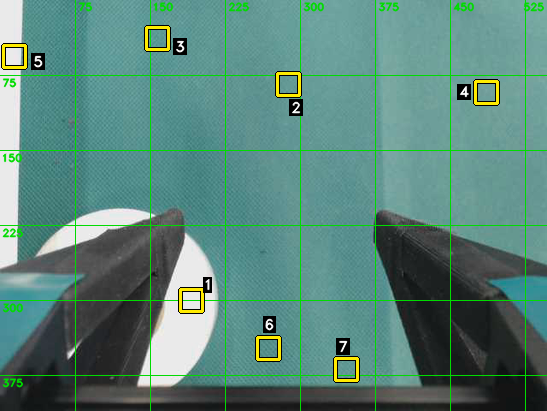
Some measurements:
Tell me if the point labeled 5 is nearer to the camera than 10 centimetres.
nope
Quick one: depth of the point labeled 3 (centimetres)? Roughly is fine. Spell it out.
twenty-five centimetres
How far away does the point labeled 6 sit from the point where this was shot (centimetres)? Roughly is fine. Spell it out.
twenty-three centimetres
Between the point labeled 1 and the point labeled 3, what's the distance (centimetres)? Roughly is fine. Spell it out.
twelve centimetres
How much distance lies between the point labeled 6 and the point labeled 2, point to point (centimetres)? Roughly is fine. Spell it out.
twelve centimetres
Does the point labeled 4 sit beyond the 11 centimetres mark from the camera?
yep
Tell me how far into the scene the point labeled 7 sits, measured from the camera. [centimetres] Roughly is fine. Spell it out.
twenty-three centimetres
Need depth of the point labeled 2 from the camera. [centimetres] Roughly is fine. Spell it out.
twenty-five centimetres
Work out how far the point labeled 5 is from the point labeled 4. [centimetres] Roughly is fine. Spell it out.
twenty centimetres
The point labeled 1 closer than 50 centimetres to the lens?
yep
